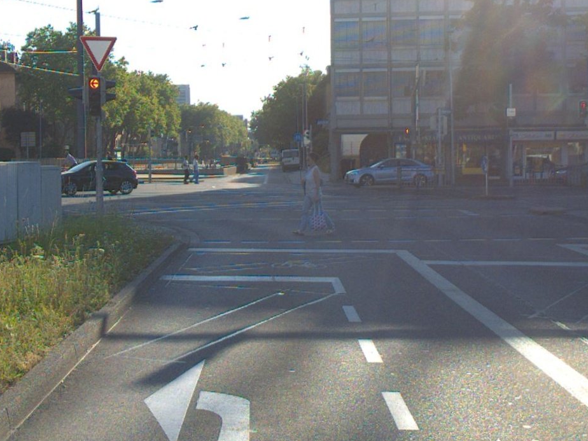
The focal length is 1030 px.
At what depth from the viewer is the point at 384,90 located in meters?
65.5

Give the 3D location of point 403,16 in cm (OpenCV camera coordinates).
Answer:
(694, -1240, 6513)

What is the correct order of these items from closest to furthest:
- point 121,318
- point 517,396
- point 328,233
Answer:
1. point 517,396
2. point 121,318
3. point 328,233

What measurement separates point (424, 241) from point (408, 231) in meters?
2.32

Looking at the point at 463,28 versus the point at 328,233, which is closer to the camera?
the point at 328,233

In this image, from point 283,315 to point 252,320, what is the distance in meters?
0.42

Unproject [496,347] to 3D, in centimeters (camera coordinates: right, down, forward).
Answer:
(168, 100, 867)

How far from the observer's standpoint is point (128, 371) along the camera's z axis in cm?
741

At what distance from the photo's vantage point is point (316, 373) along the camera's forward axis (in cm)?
756

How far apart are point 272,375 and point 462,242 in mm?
12093

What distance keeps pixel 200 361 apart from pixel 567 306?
4.92m

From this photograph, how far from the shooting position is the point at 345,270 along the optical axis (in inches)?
561

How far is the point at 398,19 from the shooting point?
2563 inches

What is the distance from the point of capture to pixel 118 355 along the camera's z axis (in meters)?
8.15

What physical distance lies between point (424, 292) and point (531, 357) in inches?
154

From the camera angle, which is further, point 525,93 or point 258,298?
point 525,93

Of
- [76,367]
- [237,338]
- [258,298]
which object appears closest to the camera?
[76,367]

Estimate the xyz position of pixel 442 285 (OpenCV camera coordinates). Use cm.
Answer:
(181, 75, 1273)

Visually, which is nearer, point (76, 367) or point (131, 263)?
point (76, 367)

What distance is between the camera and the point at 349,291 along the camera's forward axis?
12200 mm

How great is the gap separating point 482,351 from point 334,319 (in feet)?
6.11

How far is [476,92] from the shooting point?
6155 cm

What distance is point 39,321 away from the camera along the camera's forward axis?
863 centimetres
